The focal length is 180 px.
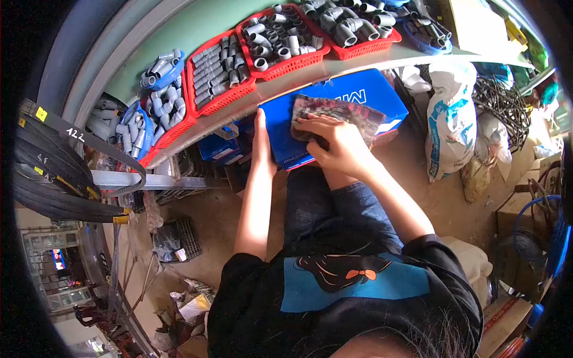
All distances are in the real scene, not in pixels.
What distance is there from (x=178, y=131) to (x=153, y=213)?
881 mm

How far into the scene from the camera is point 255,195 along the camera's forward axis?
0.351 meters

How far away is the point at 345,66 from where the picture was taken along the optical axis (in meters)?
0.433

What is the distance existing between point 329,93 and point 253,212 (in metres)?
0.289

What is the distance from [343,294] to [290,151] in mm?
261

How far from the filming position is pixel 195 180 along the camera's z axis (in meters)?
0.648

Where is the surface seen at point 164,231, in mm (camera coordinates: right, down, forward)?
(-928, 370, 1022)

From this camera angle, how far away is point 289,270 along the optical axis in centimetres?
27.3

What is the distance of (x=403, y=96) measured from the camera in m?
0.826

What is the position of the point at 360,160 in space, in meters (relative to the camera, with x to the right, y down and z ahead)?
(0.100, -0.028, 0.271)

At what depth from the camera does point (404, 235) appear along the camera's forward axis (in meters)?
0.300

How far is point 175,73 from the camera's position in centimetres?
40.9

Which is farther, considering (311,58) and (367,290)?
(311,58)

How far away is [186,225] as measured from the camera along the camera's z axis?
1.113 metres

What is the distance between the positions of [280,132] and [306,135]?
5.8 centimetres

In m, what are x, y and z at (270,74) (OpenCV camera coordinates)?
(-0.062, -0.257, 0.395)

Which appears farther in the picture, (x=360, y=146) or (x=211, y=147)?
(x=211, y=147)

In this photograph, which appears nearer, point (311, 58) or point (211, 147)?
point (311, 58)

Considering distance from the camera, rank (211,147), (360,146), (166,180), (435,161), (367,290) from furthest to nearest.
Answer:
(435,161)
(211,147)
(166,180)
(360,146)
(367,290)

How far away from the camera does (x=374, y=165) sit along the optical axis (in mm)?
289

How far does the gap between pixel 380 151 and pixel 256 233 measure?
93.9 cm

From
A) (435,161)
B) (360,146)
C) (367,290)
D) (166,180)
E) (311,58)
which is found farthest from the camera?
(435,161)

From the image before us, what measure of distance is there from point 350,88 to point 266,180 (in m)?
0.259
